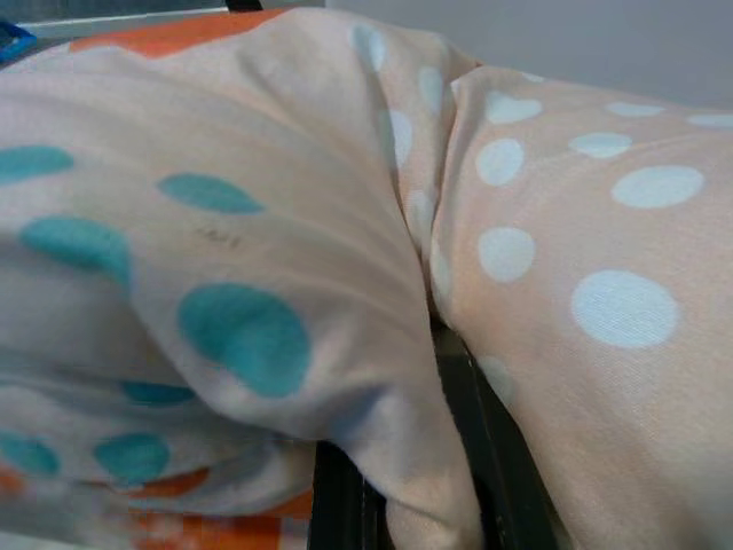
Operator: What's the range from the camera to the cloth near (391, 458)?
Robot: The camera is 6.1 centimeters from the cloth near (391, 458).
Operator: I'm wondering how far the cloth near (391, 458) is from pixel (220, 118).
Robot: Roughly 6.4 centimeters.
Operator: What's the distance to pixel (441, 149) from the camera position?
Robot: I'd estimate 10.0 centimeters.
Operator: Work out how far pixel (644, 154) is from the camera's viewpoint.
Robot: Roughly 8.4 centimeters.
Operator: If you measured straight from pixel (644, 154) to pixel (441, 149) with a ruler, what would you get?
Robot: I get 3.8 centimeters.
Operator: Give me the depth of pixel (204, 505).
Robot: Looks like 8.9 centimeters.
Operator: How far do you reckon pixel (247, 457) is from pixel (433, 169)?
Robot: Close to 6.8 centimeters.
